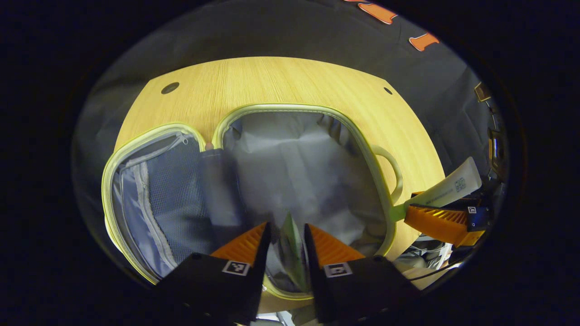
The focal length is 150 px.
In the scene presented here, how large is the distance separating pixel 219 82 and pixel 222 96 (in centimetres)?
7.5

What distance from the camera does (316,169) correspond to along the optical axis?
10.06 inches

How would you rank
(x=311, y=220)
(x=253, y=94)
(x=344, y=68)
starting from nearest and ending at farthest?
1. (x=311, y=220)
2. (x=253, y=94)
3. (x=344, y=68)

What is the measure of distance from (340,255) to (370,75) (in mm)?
835

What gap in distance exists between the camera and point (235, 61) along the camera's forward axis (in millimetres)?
328

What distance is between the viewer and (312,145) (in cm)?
26.3

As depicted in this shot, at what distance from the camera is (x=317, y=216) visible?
0.733 ft

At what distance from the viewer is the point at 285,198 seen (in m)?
0.226

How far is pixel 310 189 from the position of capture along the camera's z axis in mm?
242

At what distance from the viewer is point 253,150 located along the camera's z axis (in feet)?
0.782

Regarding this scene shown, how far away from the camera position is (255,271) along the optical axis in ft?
0.211

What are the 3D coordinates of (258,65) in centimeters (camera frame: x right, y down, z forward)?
(-9.8, -37.0, 34.9)

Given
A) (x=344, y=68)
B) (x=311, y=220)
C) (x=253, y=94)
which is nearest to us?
(x=311, y=220)

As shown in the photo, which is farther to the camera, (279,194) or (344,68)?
(344,68)

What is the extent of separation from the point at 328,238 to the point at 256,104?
0.211m

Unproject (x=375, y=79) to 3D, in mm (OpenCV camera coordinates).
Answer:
(442, -512, 517)

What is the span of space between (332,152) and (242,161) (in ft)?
0.527

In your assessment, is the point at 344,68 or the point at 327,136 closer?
the point at 327,136

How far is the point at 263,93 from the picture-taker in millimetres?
320

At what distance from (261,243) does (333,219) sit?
157 millimetres

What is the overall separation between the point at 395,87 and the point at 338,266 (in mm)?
963

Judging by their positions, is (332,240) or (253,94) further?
(253,94)

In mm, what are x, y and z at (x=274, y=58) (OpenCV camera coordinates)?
(-52, -432, 371)
